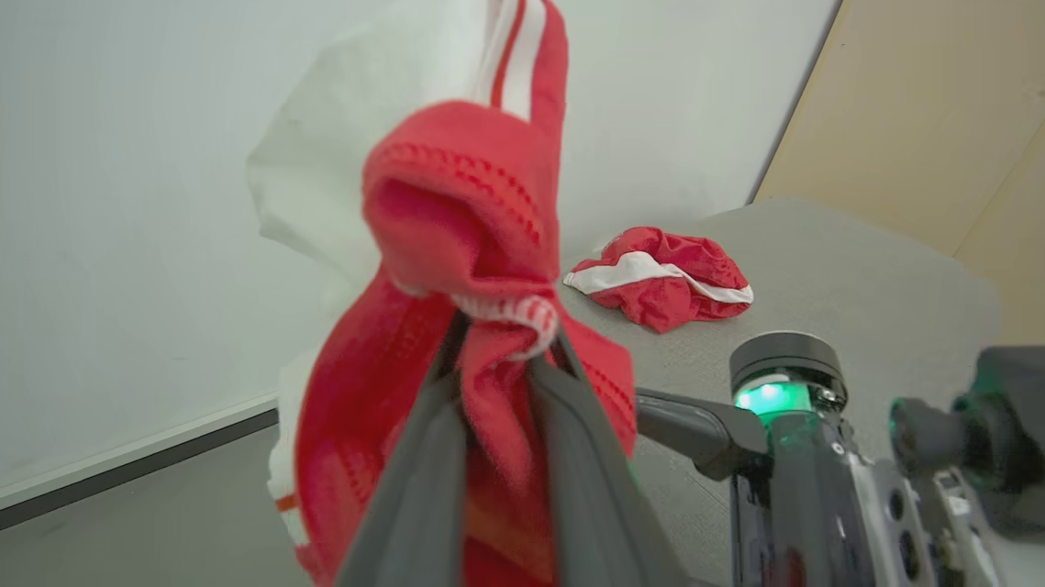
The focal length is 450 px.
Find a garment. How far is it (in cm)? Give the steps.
Pixel: (666, 276)
Edges: (606, 246), (737, 315)
Apparent span = √((737 − 606)² + (315 − 246)²) = 148 px
True span ≈ 18.5 cm
Distance from the camera = focal length × true span ÷ apparent span = 450 × 18.5 ÷ 148 = 56.2 cm
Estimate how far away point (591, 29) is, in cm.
78.9
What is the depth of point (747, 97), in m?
1.256
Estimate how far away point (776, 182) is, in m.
1.402
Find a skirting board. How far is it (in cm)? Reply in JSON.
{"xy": [250, 415], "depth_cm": 72.1}
